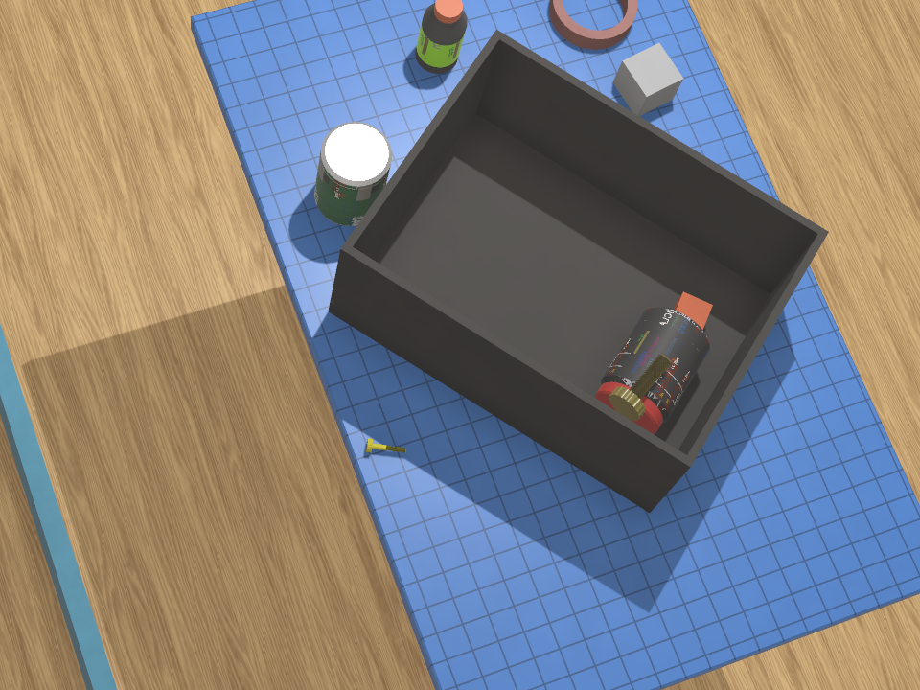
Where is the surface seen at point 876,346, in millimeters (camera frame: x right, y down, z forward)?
(636, 2, 2866)

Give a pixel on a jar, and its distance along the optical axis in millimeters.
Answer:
(641,353), 1940 millimeters

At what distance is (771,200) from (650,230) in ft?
0.627

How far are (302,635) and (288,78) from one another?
86.5 cm

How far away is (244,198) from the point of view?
2807 mm

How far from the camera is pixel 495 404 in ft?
6.395

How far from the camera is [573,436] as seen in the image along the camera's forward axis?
1904 millimetres

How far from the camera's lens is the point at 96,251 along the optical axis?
2.746 metres

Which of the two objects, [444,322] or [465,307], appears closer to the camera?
[444,322]

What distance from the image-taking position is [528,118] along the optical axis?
204.0 centimetres

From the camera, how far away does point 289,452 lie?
2.681m

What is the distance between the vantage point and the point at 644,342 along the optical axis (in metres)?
1.946

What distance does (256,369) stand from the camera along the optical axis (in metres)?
2.717

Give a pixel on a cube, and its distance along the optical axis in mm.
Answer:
[648,80], 2085 mm

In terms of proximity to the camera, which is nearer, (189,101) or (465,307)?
(465,307)

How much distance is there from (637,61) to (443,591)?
0.633 m

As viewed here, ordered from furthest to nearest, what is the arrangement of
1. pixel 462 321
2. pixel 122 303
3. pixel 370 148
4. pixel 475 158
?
1. pixel 122 303
2. pixel 475 158
3. pixel 370 148
4. pixel 462 321

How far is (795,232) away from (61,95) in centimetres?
132.4

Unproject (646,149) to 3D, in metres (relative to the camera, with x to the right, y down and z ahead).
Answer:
(0.195, -0.204, 1.961)
